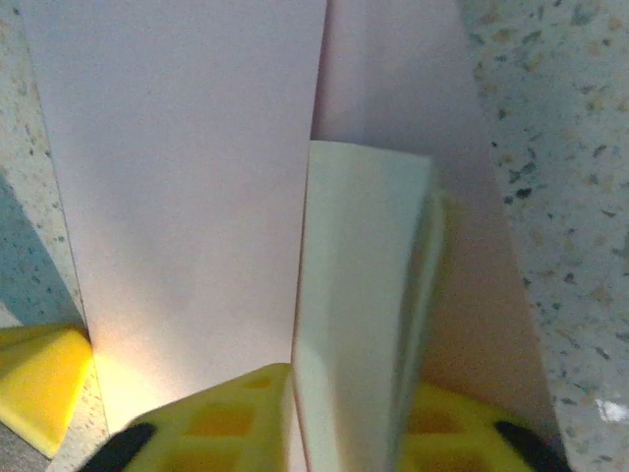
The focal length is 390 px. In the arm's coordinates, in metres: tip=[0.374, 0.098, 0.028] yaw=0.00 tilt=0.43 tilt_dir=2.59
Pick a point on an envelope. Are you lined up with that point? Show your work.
Envelope: at (187, 187)
Going straight down, the gripper lands at: (321, 382)
Error right in the picture ≈ -0.048 m
Error up in the picture ≈ 0.045 m
Picture right, in the arm's axes = (cos(yaw), sin(yaw)) = (cos(0.00), sin(0.00)) = (1.000, 0.000)
Picture up, in the arm's axes = (-sin(yaw), cos(yaw)) = (0.000, 1.000)
Move = error right × picture right + error up × picture up = -0.048 × (1.000, 0.000) + 0.045 × (0.000, 1.000) = (-0.048, 0.045) m
Goal = tip + move = (0.374, 0.098) + (-0.048, 0.045) = (0.326, 0.143) m
Distance to move = √((-0.048)² + 0.045²) = 0.066 m
Lined up (within 0.02 m)? 0.066 ≥ 0.02, so no
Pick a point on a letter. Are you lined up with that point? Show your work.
Letter: at (360, 275)
Going straight down, the gripper lands at: (321, 382)
Error right in the picture ≈ 0.010 m
Error up in the picture ≈ 0.031 m
Picture right, in the arm's axes = (cos(yaw), sin(yaw)) = (cos(0.00), sin(0.00)) = (1.000, 0.000)
Picture up, in the arm's axes = (-sin(yaw), cos(yaw)) = (0.000, 1.000)
Move = error right × picture right + error up × picture up = 0.010 × (1.000, 0.000) + 0.031 × (0.000, 1.000) = (0.010, 0.031) m
Goal = tip + move = (0.374, 0.098) + (0.010, 0.031) = (0.384, 0.129) m
Distance to move = √(0.010² + 0.031²) = 0.033 m
Lined up (within 0.02 m)? 0.033 ≥ 0.02, so no
